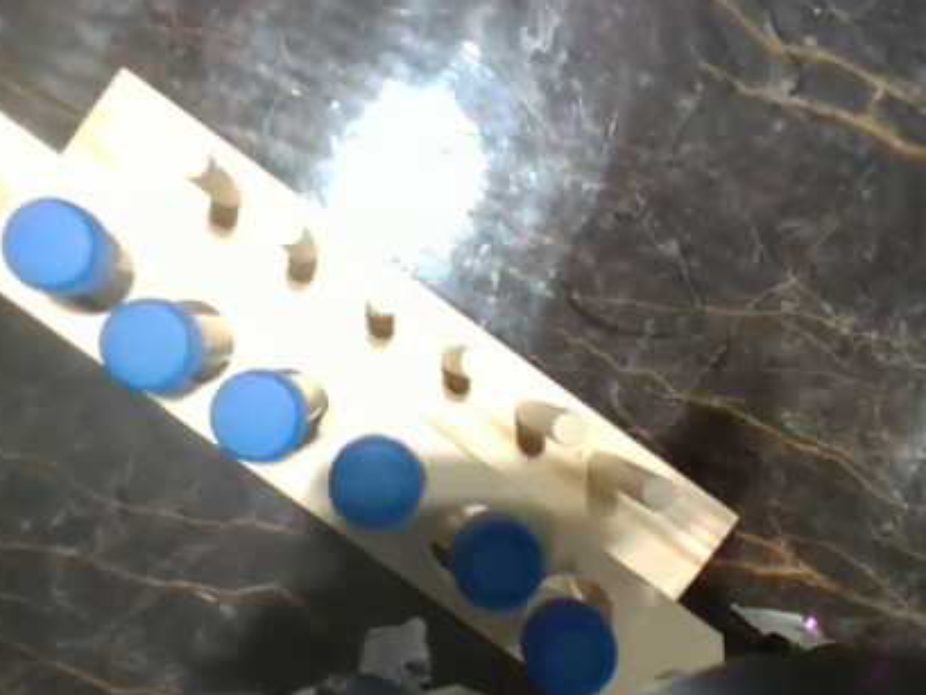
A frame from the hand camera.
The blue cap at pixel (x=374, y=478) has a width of 0.021 m.
